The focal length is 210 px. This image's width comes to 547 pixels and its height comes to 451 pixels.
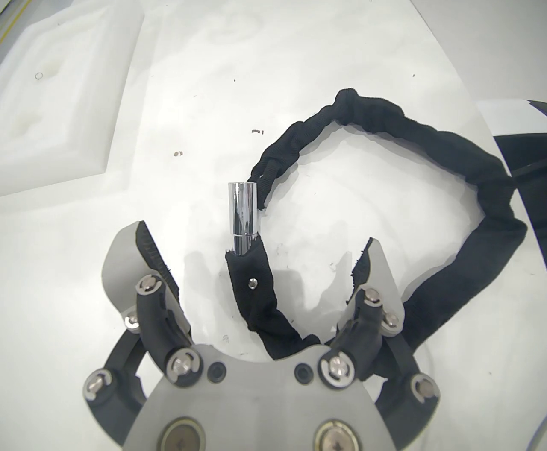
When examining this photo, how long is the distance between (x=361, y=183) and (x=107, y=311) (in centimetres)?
23.4

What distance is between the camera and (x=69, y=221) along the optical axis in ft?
0.641

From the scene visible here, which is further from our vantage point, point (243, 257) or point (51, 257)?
point (51, 257)

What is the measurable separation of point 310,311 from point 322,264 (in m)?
0.034

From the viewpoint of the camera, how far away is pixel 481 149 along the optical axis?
0.136 meters

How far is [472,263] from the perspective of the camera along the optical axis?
0.122 metres

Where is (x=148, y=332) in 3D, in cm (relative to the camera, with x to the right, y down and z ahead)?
(-3.9, 3.6, 6.9)

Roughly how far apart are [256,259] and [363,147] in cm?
13.5

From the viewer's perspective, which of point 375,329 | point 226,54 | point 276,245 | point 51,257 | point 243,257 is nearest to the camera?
point 375,329

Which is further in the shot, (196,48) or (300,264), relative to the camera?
(196,48)

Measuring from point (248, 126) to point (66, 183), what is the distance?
207 millimetres

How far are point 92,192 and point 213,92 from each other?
0.166 meters

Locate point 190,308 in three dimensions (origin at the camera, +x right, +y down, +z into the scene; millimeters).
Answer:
(-55, 61, 155)

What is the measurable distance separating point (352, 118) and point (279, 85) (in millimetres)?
90

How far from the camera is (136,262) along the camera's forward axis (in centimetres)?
8.8

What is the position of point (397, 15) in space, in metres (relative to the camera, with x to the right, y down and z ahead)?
(0.165, -0.260, 0.221)

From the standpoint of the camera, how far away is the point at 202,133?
204 mm

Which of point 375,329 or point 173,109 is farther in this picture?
point 173,109

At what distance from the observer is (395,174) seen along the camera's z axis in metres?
0.163

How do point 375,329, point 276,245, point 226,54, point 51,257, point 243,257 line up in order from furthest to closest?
1. point 226,54
2. point 51,257
3. point 276,245
4. point 243,257
5. point 375,329

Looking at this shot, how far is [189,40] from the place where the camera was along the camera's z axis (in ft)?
0.839

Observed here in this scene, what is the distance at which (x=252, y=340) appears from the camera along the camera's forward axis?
0.466 feet

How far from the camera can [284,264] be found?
0.154 m
